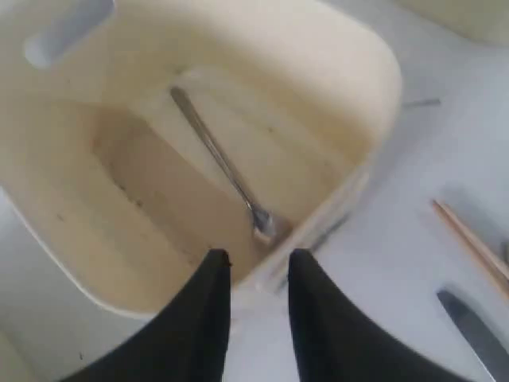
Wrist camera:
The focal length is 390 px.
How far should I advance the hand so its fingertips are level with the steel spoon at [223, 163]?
About 0.228 metres
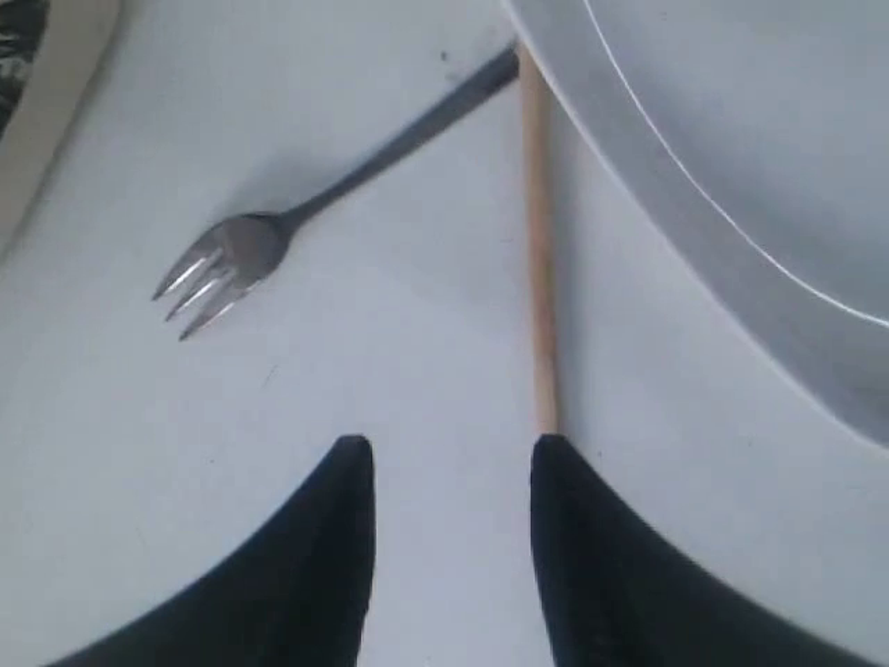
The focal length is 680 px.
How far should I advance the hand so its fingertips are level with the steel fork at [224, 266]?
About 0.111 metres
